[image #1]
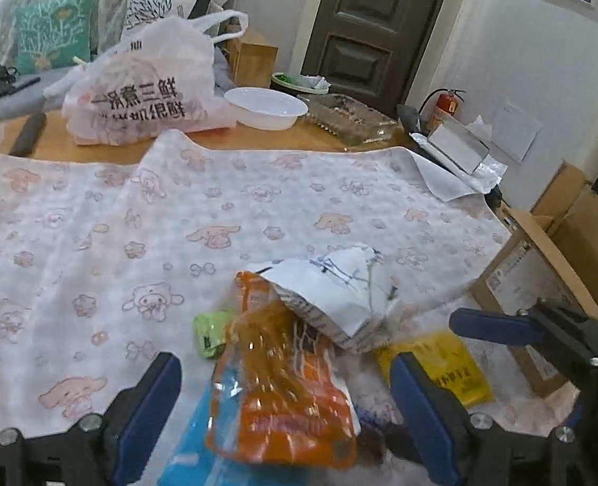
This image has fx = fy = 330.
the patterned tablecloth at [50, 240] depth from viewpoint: 9.3 inches.
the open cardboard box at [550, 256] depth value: 8.2 inches.
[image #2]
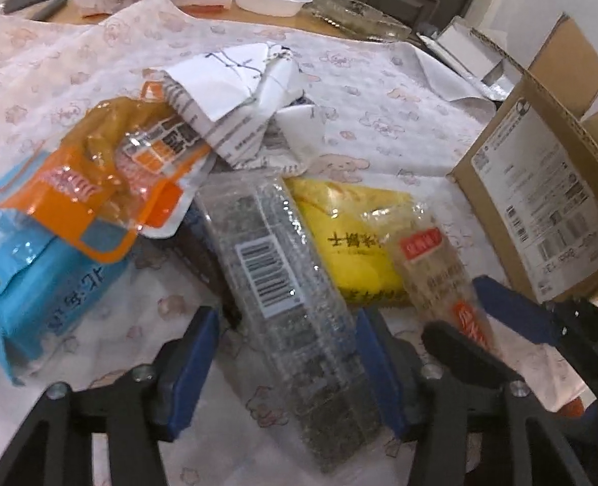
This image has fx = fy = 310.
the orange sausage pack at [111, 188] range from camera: 3.7 inches.
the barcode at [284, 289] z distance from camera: 4.7 inches.
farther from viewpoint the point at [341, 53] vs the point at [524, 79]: The point at [341, 53].
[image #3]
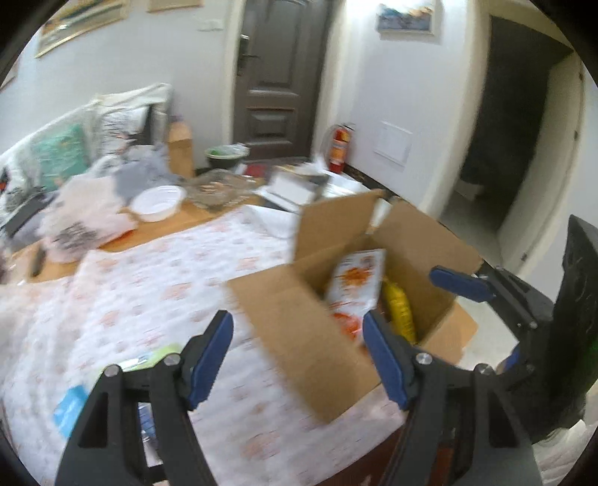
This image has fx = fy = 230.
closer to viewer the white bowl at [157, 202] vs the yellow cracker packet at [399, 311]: The yellow cracker packet.
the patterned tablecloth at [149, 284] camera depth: 13.0 inches.
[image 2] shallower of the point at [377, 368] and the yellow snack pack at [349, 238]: The point at [377, 368].
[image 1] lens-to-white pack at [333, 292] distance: 7.8 inches.
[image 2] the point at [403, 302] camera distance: 6.2 inches.
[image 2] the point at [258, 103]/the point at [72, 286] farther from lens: The point at [258, 103].
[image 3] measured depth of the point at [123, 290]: 12.1 inches.
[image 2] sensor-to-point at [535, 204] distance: 6.6 inches.
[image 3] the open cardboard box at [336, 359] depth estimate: 6.6 inches.
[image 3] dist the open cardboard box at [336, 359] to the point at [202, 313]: 8.7 inches.
